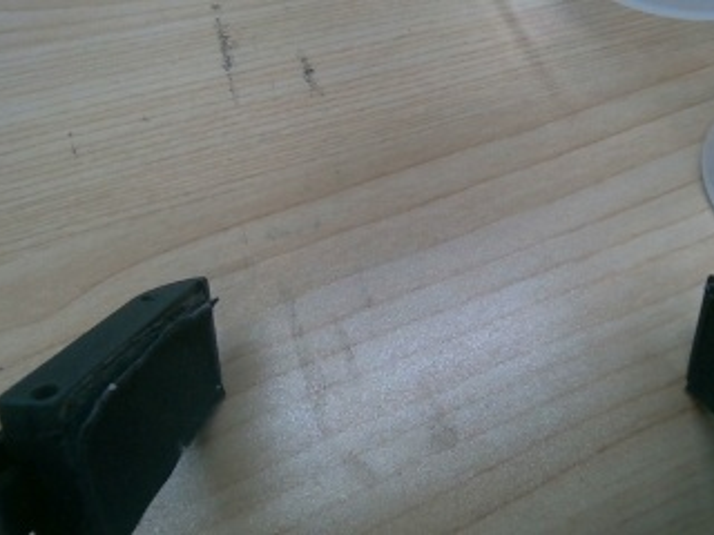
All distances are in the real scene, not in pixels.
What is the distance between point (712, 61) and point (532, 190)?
0.07 metres

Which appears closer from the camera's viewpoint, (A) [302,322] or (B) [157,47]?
(A) [302,322]

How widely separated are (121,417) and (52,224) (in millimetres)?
77

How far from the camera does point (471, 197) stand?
0.12 meters

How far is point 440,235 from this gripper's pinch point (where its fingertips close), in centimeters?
1.4

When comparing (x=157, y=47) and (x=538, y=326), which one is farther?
(x=157, y=47)

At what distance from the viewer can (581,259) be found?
0.352ft

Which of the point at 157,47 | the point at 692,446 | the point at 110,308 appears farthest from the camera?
the point at 157,47

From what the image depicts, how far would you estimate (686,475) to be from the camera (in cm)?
8.7

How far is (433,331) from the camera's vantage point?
103 millimetres

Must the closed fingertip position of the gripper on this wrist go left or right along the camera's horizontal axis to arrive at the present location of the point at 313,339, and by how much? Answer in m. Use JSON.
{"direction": "left", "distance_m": 0.030}

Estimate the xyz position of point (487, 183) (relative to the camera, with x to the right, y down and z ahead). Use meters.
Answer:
(0.032, -0.021, 0.117)

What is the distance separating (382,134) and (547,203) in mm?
45

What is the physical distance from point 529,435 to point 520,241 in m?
0.04

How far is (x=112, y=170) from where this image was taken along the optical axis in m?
0.13

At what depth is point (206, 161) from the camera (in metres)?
0.12

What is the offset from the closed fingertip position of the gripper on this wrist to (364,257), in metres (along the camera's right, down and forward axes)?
(-0.019, -0.009, 0.000)

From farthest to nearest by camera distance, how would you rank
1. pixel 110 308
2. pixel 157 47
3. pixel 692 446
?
pixel 157 47, pixel 110 308, pixel 692 446

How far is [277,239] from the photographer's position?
0.12 m

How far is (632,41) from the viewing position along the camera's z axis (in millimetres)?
132

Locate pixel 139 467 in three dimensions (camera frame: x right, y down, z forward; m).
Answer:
(-0.029, 0.027, 0.068)

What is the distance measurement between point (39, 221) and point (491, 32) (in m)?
0.13

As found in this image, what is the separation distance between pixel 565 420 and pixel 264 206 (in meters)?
0.08

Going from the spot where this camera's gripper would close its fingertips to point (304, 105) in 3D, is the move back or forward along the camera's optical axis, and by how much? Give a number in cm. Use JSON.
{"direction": "forward", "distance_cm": 2.0}

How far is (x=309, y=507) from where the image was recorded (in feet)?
0.30

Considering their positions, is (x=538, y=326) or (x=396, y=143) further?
(x=396, y=143)

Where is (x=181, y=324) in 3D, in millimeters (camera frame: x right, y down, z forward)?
(-26, 9, 76)
